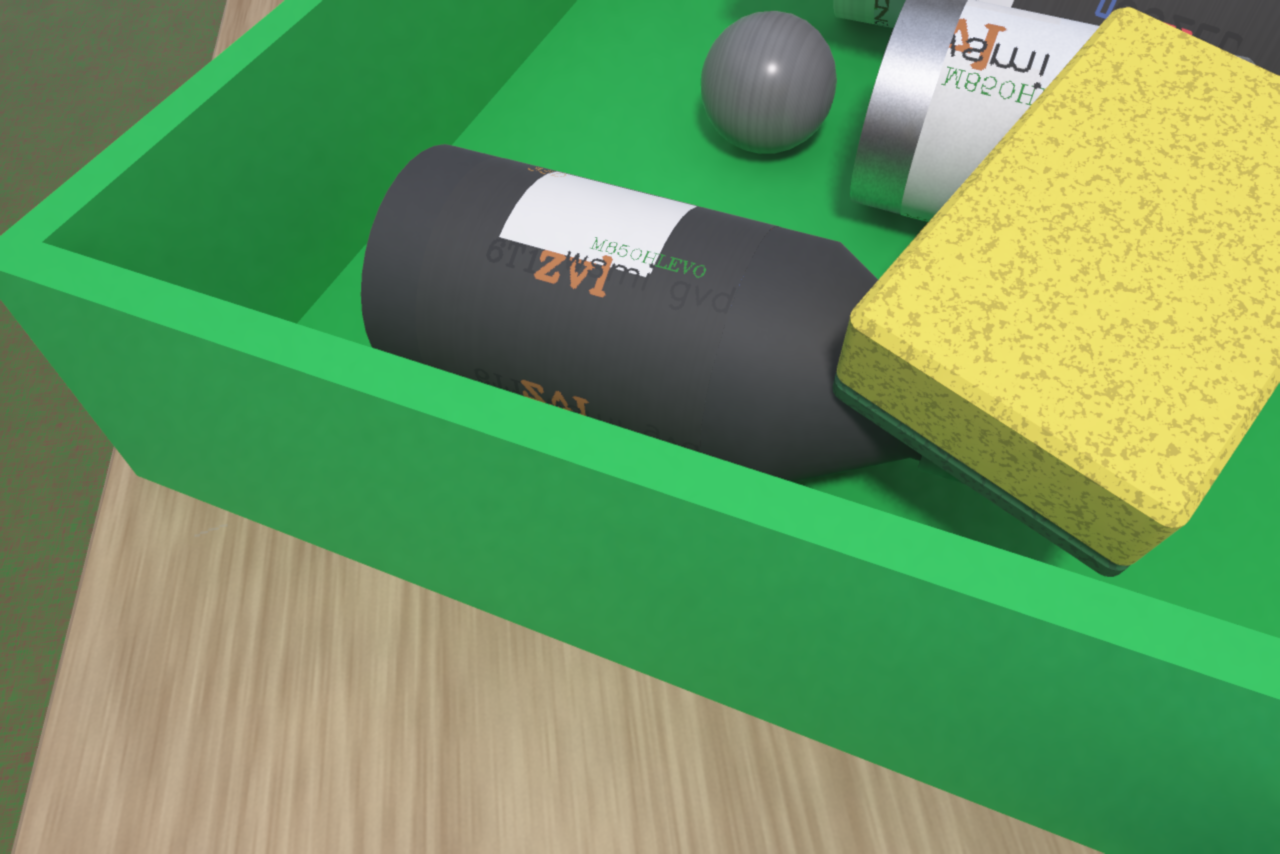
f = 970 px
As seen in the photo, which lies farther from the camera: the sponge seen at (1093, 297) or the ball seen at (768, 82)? The ball lies farther out.
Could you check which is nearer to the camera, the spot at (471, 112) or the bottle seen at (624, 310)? The bottle seen at (624, 310), it seems.
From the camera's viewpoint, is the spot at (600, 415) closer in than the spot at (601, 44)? yep
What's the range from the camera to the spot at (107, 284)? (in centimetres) I'd estimate 18.8 centimetres.
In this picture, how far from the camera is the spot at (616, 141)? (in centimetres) 32.9 centimetres, roughly.
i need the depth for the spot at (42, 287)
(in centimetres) Maybe 19.0 centimetres.
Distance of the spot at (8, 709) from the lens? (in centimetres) I'd estimate 105.6 centimetres.
